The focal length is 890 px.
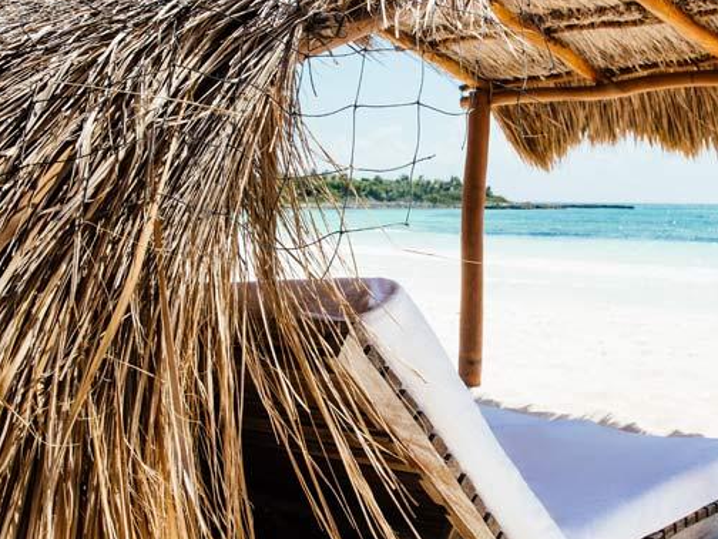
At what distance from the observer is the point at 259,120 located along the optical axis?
4.71 feet

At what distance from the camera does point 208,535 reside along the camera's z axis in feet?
4.40

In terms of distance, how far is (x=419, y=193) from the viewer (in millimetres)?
1673

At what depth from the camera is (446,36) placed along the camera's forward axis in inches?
135

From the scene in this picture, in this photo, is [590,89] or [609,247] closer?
[590,89]

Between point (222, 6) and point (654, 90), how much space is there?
11.5ft

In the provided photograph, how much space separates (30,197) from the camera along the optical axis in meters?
1.37

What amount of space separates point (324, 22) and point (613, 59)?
317 cm

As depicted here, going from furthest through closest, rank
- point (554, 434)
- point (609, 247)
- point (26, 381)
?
point (609, 247) → point (554, 434) → point (26, 381)

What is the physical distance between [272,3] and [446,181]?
1.51 feet

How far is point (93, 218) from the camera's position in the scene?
1.36 metres

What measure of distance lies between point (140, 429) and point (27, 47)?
884mm

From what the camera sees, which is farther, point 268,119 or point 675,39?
point 675,39

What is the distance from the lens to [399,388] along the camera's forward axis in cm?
167

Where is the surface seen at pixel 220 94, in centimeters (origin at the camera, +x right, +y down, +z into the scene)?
(-23, -29, 146)

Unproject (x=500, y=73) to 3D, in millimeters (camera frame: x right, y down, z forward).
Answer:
(792, -1096, 4861)

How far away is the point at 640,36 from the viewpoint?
4112 millimetres

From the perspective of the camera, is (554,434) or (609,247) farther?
(609,247)

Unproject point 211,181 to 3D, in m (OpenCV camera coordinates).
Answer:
(-0.23, -0.14, 1.38)

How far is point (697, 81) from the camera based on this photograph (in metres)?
4.20

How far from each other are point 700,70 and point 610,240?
72.1 feet

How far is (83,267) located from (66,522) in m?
0.35

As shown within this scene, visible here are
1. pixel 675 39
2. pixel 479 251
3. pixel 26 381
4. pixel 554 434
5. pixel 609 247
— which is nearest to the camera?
pixel 26 381
